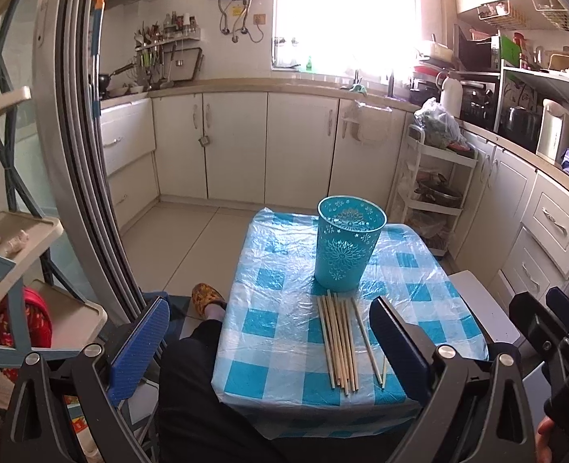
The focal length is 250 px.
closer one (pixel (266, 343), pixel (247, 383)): Pixel (247, 383).
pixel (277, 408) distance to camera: 29 centimeters.
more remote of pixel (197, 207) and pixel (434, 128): Pixel (197, 207).
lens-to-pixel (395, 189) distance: 131 centimeters.
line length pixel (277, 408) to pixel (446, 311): 39 centimeters.
